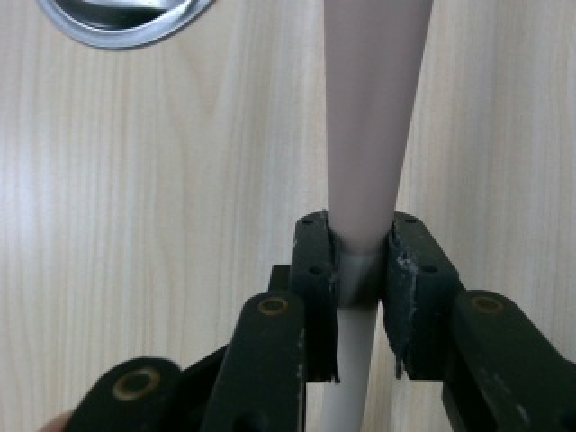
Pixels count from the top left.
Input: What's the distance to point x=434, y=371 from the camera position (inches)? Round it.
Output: 3 inches
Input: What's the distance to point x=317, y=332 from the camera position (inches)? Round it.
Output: 3 inches
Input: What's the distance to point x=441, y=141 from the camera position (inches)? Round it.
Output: 7 inches
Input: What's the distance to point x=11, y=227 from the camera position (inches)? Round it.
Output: 10 inches
